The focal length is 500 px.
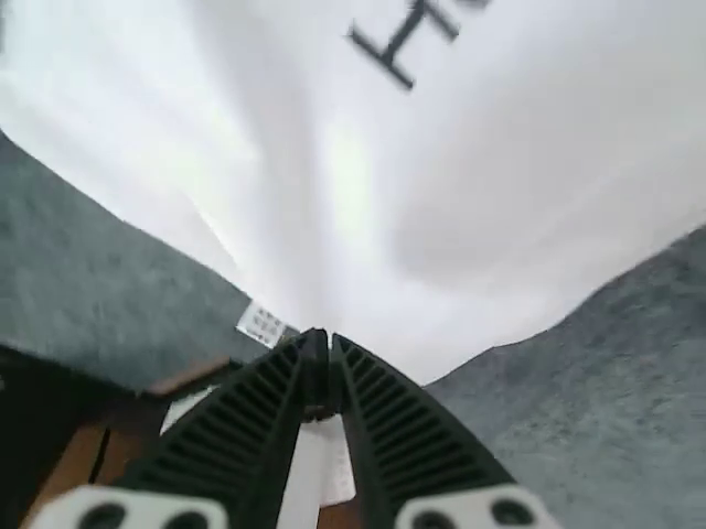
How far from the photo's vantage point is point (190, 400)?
0.253 metres

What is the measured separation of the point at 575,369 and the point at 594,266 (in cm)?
6.2

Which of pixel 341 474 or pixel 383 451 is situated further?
pixel 341 474

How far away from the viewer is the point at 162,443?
0.088m

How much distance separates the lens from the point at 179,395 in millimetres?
259

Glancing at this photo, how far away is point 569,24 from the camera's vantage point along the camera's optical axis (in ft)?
0.424

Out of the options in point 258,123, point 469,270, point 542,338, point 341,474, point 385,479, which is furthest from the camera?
point 341,474

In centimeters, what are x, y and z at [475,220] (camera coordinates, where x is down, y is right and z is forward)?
(-1.4, 3.7, 16.2)

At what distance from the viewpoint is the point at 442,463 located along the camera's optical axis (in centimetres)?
8.7

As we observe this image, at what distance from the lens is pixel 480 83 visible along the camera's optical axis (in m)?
0.137

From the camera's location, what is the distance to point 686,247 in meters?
0.170

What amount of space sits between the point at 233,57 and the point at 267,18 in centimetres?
1.5

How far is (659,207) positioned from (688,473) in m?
0.178

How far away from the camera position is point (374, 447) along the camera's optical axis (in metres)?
0.091

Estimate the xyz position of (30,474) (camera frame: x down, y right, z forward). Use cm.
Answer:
(9.8, -15.6, 23.2)

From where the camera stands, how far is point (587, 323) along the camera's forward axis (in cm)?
19.7

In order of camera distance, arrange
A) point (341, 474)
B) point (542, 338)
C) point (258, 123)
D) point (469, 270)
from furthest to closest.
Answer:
1. point (341, 474)
2. point (542, 338)
3. point (469, 270)
4. point (258, 123)

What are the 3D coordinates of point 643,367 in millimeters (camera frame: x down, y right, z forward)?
(43, 118, 211)

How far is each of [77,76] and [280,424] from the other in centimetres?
12.5

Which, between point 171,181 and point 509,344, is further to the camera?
point 509,344

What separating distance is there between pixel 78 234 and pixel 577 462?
26.1 cm

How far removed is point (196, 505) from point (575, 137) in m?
0.136

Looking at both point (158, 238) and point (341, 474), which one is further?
point (341, 474)
